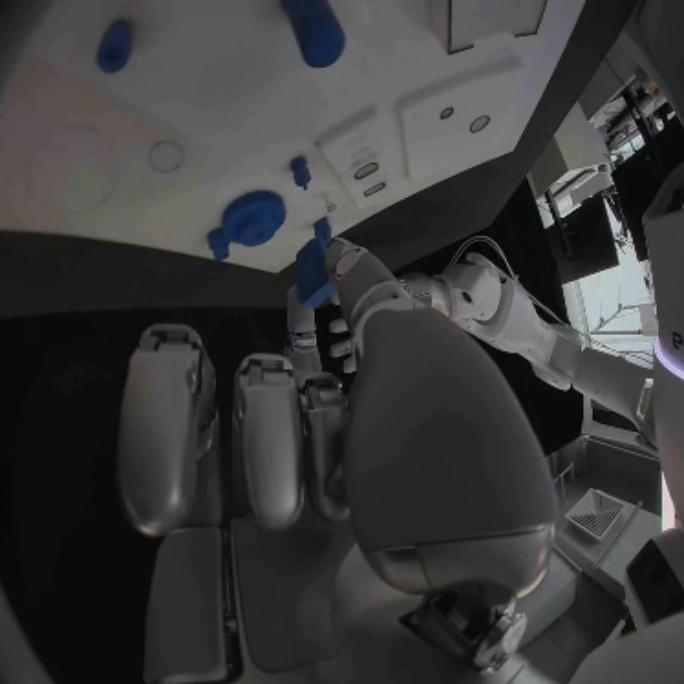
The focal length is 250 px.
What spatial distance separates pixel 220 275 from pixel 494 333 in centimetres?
45.0

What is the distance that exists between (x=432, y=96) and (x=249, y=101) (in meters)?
0.130

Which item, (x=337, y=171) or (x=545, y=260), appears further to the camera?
(x=545, y=260)

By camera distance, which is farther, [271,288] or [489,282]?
[271,288]

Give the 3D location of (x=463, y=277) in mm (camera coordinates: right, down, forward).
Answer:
(196, -85, 363)

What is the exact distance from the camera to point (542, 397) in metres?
1.112

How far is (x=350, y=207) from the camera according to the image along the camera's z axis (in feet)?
0.926

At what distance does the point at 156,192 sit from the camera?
0.135 metres

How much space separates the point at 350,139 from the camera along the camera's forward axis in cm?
16.6

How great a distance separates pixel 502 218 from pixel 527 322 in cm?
112.1

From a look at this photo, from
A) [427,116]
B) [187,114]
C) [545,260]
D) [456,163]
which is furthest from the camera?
[545,260]

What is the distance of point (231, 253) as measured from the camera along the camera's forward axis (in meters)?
0.265

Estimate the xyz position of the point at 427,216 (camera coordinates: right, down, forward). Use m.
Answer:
(0.151, -0.181, 0.402)

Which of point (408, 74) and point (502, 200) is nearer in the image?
point (408, 74)

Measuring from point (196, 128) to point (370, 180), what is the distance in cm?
16.9

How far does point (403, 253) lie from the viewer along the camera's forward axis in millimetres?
574

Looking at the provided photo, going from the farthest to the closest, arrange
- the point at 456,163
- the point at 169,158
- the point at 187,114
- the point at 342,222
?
the point at 342,222
the point at 456,163
the point at 169,158
the point at 187,114

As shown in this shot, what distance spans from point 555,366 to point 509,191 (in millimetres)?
317

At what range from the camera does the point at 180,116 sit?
88mm

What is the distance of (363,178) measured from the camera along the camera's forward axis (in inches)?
8.61

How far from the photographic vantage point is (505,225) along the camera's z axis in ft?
3.883

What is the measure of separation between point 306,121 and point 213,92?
2.88 inches

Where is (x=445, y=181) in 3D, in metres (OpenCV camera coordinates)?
(0.142, -0.179, 0.295)
